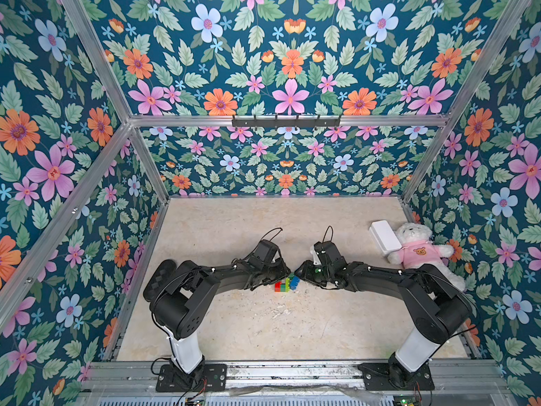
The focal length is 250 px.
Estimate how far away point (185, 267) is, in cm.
52.4
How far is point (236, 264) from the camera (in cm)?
68.9
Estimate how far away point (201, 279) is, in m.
0.536
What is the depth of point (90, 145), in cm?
78.6
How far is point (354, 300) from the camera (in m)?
0.904
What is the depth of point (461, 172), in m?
0.915
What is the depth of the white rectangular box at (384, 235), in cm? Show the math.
True span ≈ 13.9 cm
Endpoints: (375, 220), (392, 250)
Span in pixels = √((392 − 375)² + (250 − 220)²) = 34 px
Distance from the camera = focal length × true span ÷ span in pixels = 250 × 13.9 ÷ 34 = 102.2 cm
